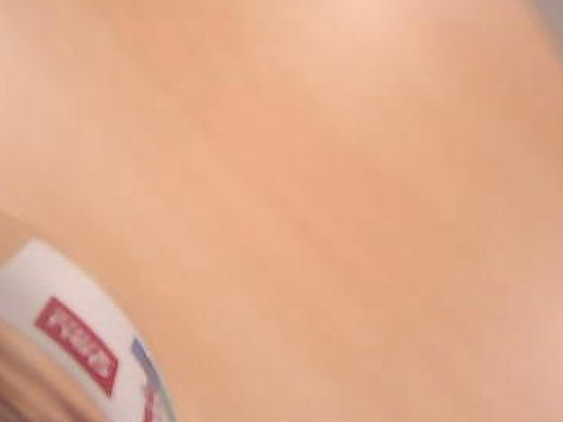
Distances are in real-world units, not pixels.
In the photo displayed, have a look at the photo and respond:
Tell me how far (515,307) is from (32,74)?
0.251 metres

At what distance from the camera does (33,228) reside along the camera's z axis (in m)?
0.288

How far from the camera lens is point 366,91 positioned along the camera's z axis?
14.85 inches

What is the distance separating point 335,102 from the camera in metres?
0.368

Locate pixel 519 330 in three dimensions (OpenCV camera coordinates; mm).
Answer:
(111, 56, 341)

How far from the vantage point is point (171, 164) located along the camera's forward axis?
32.1 cm

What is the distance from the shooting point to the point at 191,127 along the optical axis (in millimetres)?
333

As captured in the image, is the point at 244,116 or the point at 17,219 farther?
the point at 244,116

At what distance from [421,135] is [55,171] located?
7.37 inches

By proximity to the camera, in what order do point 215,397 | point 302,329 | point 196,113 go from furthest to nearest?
1. point 196,113
2. point 302,329
3. point 215,397

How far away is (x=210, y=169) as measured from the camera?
32.7cm

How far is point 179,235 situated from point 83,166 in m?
0.052

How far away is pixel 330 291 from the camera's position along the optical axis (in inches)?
12.56

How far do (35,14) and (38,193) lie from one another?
95mm

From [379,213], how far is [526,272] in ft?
0.259

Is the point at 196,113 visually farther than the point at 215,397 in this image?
Yes

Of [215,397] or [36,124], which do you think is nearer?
[215,397]

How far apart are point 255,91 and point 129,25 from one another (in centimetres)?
7.1

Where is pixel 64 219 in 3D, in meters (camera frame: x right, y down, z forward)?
(-0.091, 0.004, 0.294)

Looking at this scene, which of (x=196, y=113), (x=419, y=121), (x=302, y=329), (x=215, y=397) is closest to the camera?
(x=215, y=397)

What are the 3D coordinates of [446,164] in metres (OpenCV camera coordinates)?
(0.085, -0.024, 0.372)

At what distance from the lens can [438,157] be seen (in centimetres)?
37.3

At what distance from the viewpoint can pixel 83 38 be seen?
335mm
